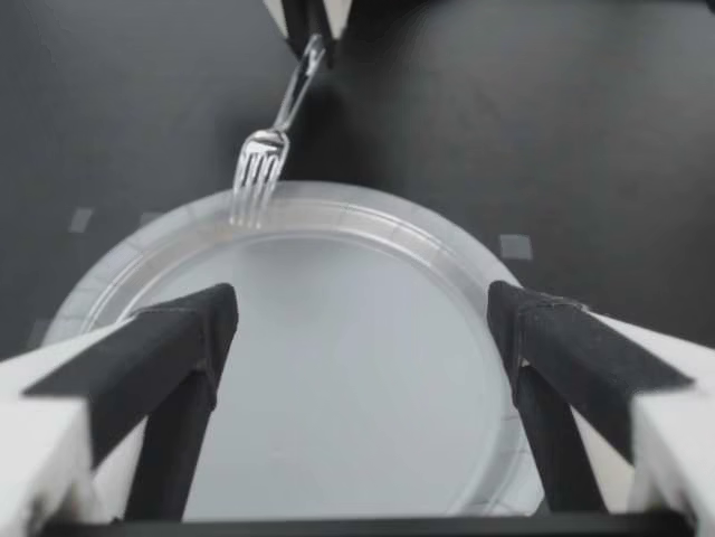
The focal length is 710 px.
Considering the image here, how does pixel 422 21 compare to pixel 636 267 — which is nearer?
pixel 636 267

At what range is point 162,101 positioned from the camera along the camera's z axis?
1.577 feet

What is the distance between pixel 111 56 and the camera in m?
0.508

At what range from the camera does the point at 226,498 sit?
31.9 cm

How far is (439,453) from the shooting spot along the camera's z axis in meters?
0.338

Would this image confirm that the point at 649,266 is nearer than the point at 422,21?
Yes

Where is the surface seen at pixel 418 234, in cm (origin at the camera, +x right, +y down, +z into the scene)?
(2.2, -1.8, 41.3)

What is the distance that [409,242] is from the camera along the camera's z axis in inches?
16.20

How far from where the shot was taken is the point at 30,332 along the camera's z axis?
0.368m

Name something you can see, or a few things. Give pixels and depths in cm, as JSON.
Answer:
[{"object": "plate", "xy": [358, 391], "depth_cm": 35.5}, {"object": "fork", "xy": [263, 169], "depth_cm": 43.1}]

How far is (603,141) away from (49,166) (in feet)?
1.177

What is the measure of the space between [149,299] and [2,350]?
0.075m

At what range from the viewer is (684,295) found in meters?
0.405

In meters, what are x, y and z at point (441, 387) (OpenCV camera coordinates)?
(0.031, 0.062, 0.359)

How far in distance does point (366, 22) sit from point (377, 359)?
11.82 inches

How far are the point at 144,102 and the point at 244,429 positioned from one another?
9.90 inches

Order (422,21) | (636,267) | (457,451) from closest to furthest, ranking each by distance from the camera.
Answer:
(457,451)
(636,267)
(422,21)

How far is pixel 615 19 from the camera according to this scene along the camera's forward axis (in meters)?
0.576
